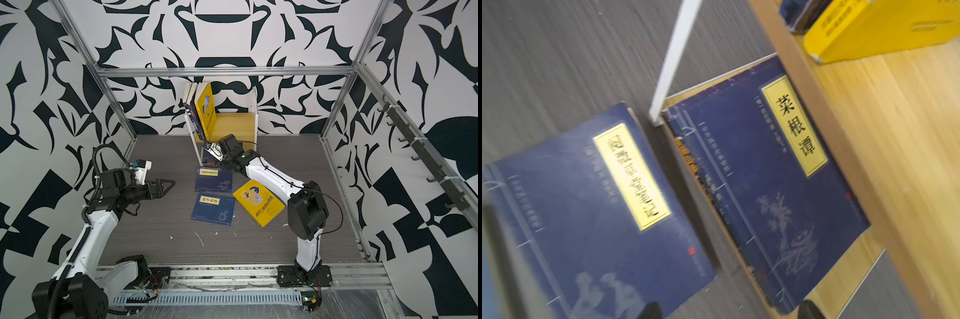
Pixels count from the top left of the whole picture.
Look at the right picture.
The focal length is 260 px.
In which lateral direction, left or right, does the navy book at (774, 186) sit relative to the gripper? Right.
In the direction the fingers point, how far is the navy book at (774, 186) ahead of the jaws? Around 5.6 in.
